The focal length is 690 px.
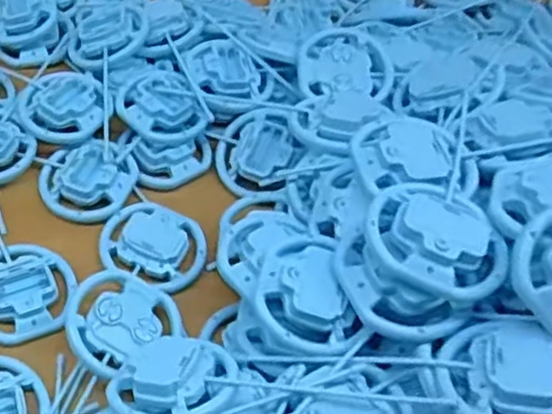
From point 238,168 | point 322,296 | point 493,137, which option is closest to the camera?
point 322,296

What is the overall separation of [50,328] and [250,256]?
7.51 inches

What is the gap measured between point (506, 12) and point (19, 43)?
0.681 metres

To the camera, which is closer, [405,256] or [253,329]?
[405,256]

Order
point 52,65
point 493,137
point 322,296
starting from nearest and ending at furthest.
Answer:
point 322,296
point 493,137
point 52,65

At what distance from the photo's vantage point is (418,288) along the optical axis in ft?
1.769

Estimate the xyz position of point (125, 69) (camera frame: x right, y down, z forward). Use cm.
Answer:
(-18.2, -16.6, 81.5)

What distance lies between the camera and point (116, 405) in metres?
0.523

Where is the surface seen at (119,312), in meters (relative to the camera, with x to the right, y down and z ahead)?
(-0.139, 0.094, 0.599)

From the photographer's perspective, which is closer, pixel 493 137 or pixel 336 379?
pixel 336 379

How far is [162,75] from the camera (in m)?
0.779

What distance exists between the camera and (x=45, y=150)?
73.7 centimetres

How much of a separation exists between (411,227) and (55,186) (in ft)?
1.187

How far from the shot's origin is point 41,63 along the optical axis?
0.828 metres

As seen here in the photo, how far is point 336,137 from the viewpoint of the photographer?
0.690 meters

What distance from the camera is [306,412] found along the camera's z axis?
52.3 cm

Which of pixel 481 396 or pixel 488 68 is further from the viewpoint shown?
pixel 488 68

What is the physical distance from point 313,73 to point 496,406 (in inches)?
16.34

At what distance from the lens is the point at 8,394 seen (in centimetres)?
53.8

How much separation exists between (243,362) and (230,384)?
0.050 metres

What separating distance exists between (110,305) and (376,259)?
229 mm

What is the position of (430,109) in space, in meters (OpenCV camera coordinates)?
(0.150, -0.099, 0.762)

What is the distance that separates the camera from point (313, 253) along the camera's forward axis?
0.587 meters
